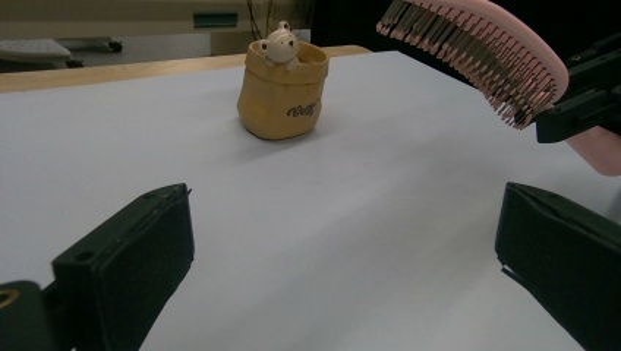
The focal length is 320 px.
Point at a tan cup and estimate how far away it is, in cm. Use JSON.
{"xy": [279, 103], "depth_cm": 28.7}
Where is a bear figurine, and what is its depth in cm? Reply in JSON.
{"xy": [279, 47], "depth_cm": 25.2}
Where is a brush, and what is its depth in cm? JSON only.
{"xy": [466, 31], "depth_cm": 16.5}
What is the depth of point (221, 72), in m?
0.42
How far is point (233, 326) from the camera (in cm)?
16.9
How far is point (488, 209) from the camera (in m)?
0.29
